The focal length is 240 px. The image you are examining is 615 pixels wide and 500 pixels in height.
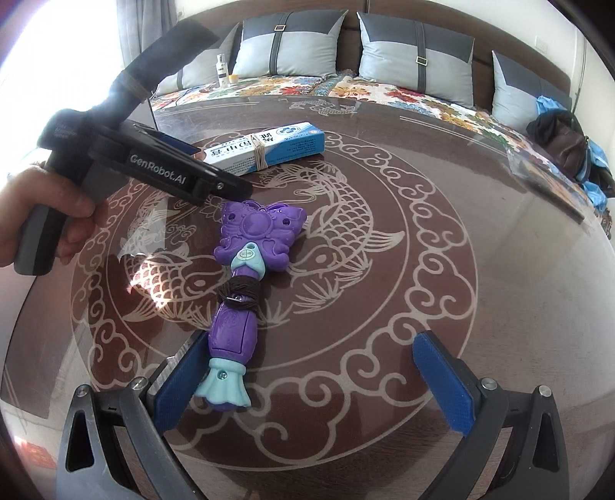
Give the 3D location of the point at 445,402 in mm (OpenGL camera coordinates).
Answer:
(52, -53, -69)

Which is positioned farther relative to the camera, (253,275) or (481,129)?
(481,129)

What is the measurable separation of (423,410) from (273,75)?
50.15 inches

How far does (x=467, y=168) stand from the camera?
0.737 ft

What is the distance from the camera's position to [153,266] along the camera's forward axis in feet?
0.47

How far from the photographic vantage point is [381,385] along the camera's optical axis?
100mm

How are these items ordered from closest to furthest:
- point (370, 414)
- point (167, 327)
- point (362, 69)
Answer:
point (370, 414) → point (167, 327) → point (362, 69)

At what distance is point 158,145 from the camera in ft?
0.31

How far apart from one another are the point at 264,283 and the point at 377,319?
6.6 centimetres

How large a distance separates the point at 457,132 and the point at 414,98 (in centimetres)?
56.0

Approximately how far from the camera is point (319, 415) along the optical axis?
0.304ft

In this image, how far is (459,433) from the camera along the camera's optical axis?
0.261 feet

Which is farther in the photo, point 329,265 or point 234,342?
point 329,265

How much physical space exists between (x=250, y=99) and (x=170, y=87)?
3.989 feet

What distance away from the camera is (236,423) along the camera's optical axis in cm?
8.9

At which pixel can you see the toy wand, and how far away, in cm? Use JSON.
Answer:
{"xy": [246, 277], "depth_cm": 11.5}

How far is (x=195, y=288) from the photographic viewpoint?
13.2cm

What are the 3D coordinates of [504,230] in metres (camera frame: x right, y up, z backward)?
(0.179, 0.031, -0.163)
